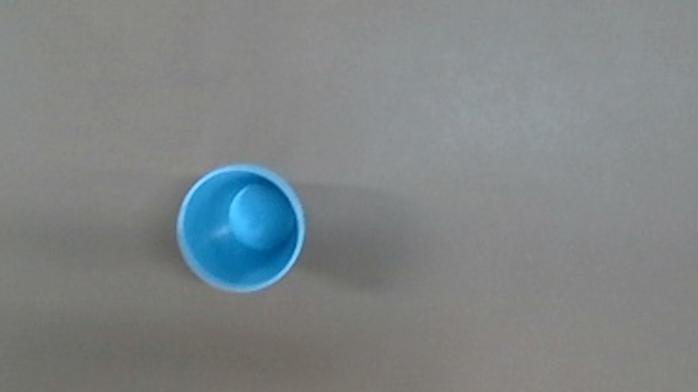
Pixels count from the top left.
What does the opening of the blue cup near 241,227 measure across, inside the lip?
76 mm.
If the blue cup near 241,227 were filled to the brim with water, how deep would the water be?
84 mm.
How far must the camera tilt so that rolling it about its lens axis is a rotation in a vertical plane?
86 deg.
